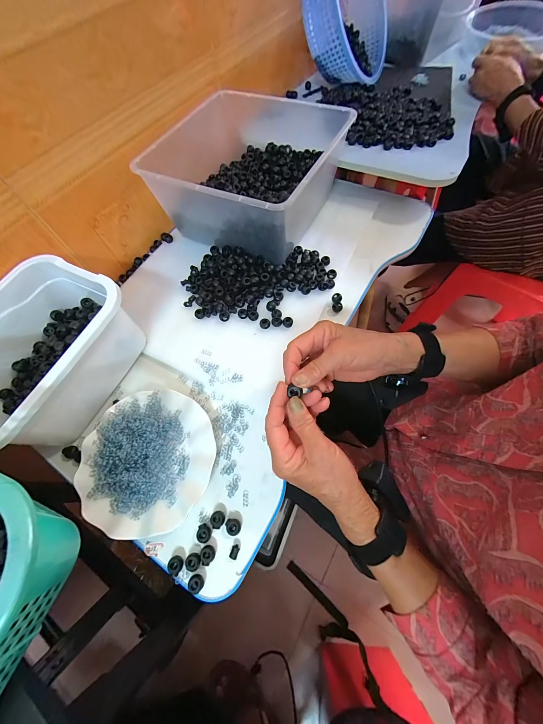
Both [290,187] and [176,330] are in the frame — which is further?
[290,187]

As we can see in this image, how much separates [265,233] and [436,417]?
15.10 inches

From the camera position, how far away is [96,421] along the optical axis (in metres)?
0.40

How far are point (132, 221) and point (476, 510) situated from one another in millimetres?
685

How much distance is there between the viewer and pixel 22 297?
395mm

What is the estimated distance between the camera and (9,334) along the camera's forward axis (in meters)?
0.40

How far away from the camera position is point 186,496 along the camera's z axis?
1.105 feet

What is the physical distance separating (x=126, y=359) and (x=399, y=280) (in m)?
1.20

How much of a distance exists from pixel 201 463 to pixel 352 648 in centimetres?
75.3

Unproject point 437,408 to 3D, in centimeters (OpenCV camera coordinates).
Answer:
(23.5, 6.6, 37.4)

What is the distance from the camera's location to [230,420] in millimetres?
389

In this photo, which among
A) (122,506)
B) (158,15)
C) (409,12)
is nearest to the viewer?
(122,506)

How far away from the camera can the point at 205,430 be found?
0.37m

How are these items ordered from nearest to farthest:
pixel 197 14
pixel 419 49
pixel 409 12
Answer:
1. pixel 197 14
2. pixel 409 12
3. pixel 419 49

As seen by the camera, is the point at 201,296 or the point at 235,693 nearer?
the point at 201,296

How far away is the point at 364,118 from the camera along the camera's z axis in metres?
0.60

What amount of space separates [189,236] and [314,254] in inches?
10.54

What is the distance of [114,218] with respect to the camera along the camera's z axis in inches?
18.97

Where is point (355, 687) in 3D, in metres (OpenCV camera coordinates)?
(0.199, 0.769, 0.623)

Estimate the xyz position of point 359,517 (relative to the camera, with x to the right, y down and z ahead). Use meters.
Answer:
(0.085, 0.151, 0.256)

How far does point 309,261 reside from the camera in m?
0.49

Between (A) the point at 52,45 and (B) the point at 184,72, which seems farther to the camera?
(B) the point at 184,72

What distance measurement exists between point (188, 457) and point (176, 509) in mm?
62
